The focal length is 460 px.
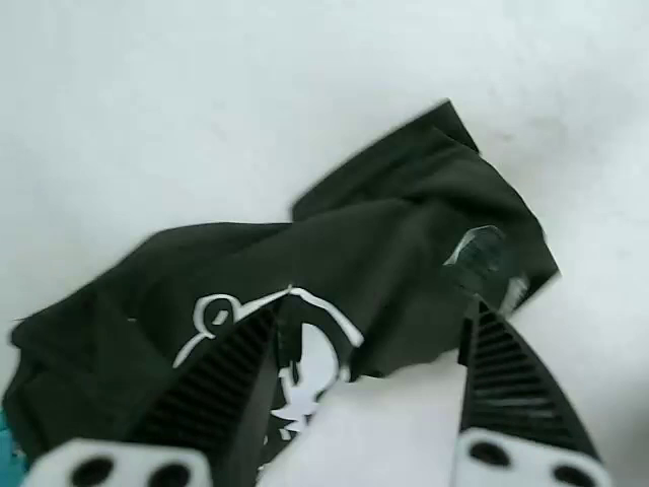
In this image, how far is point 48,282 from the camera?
30.5 cm

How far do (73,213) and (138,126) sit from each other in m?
0.072

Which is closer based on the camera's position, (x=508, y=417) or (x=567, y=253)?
(x=508, y=417)

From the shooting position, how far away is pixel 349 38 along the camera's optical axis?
0.258m

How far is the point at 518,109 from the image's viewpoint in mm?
252

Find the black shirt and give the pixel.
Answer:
(385, 233)

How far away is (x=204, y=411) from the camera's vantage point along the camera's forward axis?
0.290 ft

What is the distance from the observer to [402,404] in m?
0.281

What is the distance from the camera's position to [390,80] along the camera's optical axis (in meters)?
0.258

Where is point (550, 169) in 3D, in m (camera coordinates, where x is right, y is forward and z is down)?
(0.129, 0.254, -0.037)

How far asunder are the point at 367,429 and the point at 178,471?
234mm

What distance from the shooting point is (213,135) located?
279 mm

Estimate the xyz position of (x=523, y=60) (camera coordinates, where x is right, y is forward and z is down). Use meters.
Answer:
(0.112, 0.249, -0.095)

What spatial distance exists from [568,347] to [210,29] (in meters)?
0.276

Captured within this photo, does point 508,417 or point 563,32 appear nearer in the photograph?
point 508,417

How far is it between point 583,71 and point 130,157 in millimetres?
264

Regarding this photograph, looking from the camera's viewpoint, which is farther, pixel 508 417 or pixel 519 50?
pixel 519 50

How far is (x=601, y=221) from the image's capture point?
0.255 meters
